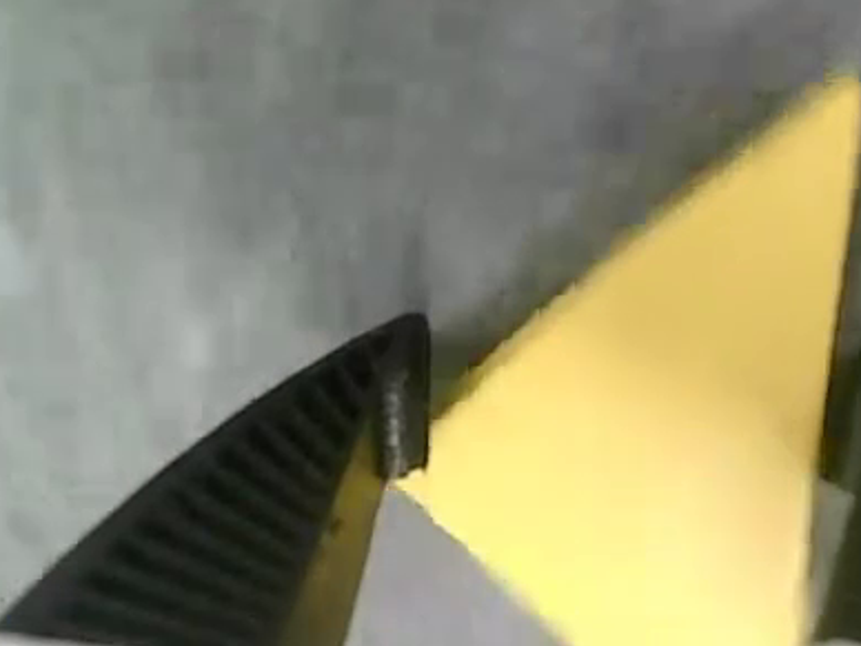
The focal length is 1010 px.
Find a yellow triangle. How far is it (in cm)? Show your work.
Position in the image: (624, 456)
Endpoints: (484, 366), (819, 406)
Apparent size = √((819 − 484)² + (406 − 366)²) = 337 px
Actual size ≈ 3.7 cm
Distance = focal length × actual size / apparent size = 1010 × 3.7 / 337 = 11.1 cm
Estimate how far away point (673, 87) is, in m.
0.105
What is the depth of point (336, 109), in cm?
11.1
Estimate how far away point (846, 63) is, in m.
0.101
